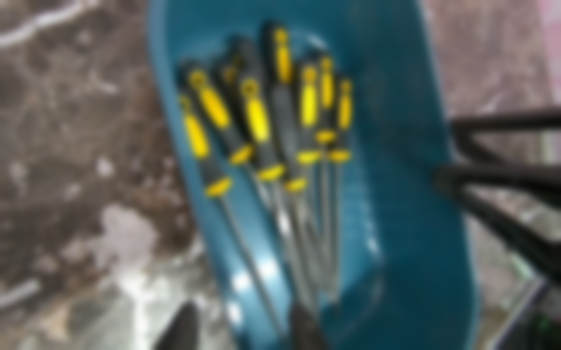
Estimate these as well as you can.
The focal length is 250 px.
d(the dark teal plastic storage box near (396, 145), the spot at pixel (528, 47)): 389 mm
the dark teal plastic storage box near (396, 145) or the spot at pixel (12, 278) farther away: The dark teal plastic storage box near (396, 145)
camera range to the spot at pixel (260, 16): 163 mm
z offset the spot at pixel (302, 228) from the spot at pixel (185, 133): 93 mm
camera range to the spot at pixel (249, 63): 154 mm
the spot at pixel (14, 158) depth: 103 mm
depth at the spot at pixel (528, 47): 424 mm
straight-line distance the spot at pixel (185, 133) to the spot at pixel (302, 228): 115 mm
